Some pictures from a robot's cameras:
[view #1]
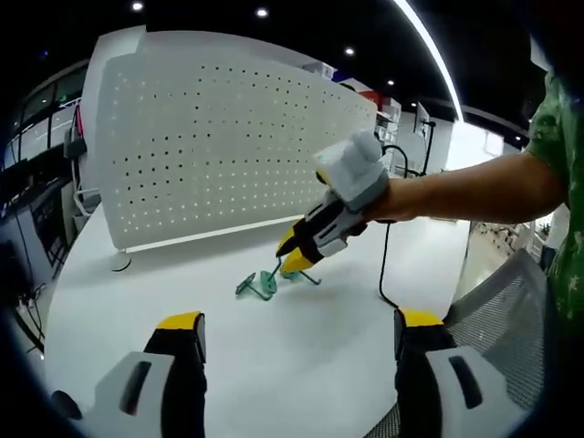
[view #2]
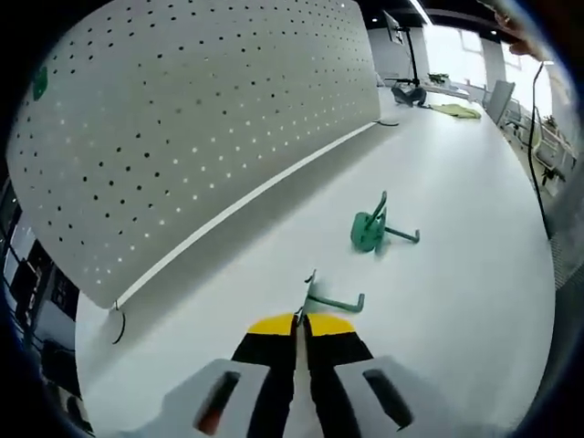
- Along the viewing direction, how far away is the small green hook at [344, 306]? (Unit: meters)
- ~0.126m
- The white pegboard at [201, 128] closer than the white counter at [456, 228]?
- nope
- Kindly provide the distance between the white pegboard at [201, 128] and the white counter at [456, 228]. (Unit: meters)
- ~0.297m
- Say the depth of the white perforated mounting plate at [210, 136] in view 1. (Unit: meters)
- ~0.292m
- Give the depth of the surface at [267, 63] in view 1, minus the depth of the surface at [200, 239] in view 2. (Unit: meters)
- 0.050m
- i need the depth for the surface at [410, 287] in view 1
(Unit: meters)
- ~0.303m
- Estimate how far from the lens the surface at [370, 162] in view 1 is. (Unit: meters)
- ~0.176m
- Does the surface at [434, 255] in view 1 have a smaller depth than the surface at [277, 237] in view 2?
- nope
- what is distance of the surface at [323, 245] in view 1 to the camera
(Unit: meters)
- ~0.228m
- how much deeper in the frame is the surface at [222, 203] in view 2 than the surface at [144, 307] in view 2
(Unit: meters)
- ~0.082m
